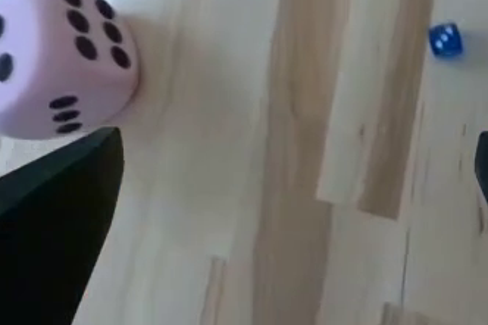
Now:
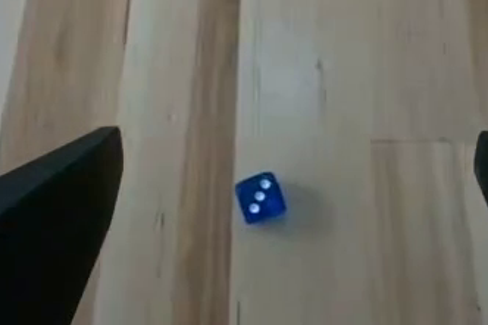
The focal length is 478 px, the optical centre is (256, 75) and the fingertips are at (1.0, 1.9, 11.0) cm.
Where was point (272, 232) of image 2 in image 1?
[452, 64]
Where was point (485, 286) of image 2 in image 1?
out of view
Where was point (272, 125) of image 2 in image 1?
out of view
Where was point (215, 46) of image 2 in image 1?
out of view
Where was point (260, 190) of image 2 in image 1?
[445, 34]
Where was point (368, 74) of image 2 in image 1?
out of view
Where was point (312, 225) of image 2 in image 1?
[483, 62]
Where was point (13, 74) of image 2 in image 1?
out of view
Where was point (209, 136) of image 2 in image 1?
out of view
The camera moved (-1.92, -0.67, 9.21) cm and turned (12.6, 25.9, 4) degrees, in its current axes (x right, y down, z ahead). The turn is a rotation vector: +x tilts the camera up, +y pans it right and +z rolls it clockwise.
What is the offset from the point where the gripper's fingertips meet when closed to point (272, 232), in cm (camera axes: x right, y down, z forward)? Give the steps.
In image 1: (452, 64)
Lens distortion: small
With the camera's turn undone = (452, 64) rotated by (-12.6, -25.9, -4) degrees = (229, 163)
Parallax in y = 163 − 232 = -69 px
Pixels from centre = 163 − 75 = 88 px
Depth = (focal length × move down − pixels from centre × move ahead) ÷ parallax = (478 × (-0.67) − 88 × 9.21) ÷ (-69) = (-320.26 − 810.48) ÷ (-69) = -1130.74 ÷ (-69) = 16.4 cm
Right of the camera = (x − centre x) × depth ÷ focal length = (272 − 256) × 16.4 ÷ 478 = 0.5 cm
Down from the camera = (y − centre y) × depth ÷ focal length = (232 − 75) × 16.4 ÷ 478 = 5.4 cm
Offset = (right, down, depth) − fingertips = (0.5, 5.4, 16.4) − (1.0, 1.9, 11.0) = (-0.5, 3.5, 5.4) cm
Would closing now pinch that exact spot? no
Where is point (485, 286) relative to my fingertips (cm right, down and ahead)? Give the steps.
In image 1: out of view, so can't triangulate
Depth ≈ 15.1 cm
Right of the camera = (x − centre x) × depth ÷ focal length = (485 − 256) × 15.1 ÷ 478 = 7.2 cm
Down from the camera = (y − centre y) × depth ÷ focal length = (286 − 75) × 15.1 ÷ 478 = 6.7 cm
Offset = (right, down, depth) − fingertips = (7.2, 6.7, 15.1) − (1.0, 1.9, 11.0) = (6.2, 4.8, 4.1) cm
Would closing now pinch that exact spot? no
